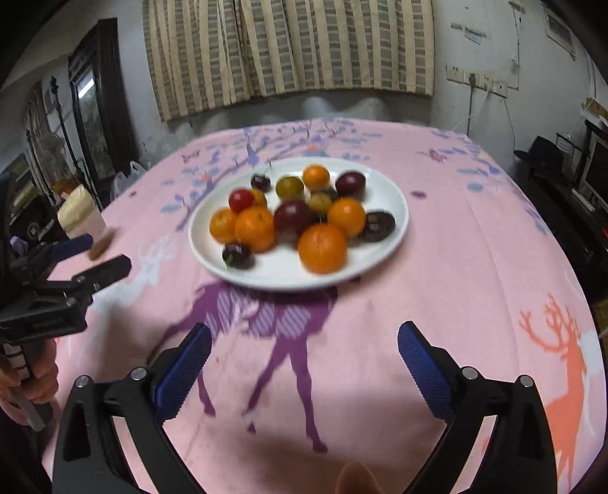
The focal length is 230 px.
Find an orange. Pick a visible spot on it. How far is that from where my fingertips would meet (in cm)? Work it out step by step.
Where the fingertips would meet: pixel (307, 323), depth ≈ 12.9 cm
Orange: pixel (322, 244), depth ≈ 19.7 cm
Forward = object depth − fingertip depth = 19.7 − 12.9 = 6.8 cm
Right of the fingertips ≈ 1.3 cm
Down from the fingertips ≈ -4.9 cm
Straight-line distance = √(forward² + right² + down²) = √(6.8² + 1.3² + (-4.9)²) = 8.5 cm
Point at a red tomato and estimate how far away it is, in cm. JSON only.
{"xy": [241, 199], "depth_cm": 23.7}
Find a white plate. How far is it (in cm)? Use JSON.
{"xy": [277, 269], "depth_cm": 22.5}
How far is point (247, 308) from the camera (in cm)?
20.3
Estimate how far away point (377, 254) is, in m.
0.195
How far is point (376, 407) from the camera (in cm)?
13.1
